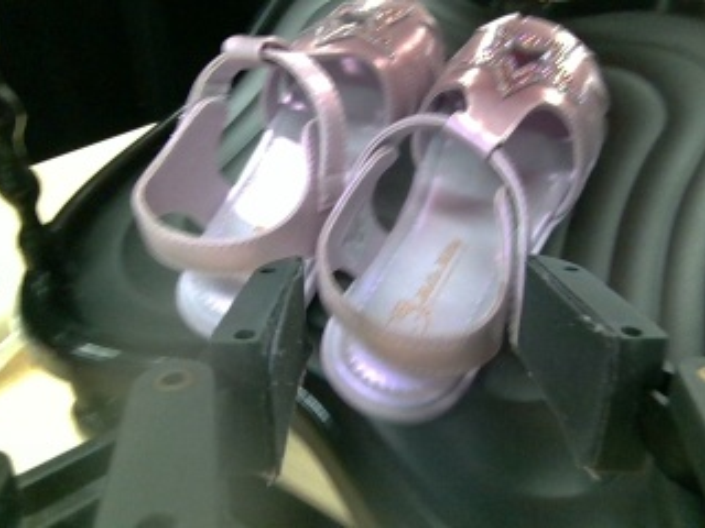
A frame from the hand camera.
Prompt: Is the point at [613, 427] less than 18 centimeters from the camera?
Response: yes

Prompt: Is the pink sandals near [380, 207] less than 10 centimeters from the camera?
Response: no

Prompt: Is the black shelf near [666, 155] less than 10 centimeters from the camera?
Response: no

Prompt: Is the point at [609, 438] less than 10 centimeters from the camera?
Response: yes

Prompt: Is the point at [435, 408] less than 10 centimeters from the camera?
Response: no

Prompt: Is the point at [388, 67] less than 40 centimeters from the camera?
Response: yes

